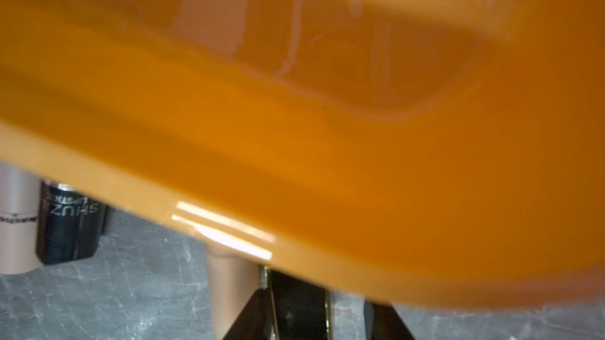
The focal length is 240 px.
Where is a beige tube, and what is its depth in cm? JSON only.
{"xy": [232, 272], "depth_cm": 9.2}
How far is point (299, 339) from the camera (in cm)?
10.9
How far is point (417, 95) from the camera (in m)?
0.083
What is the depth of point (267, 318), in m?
0.098
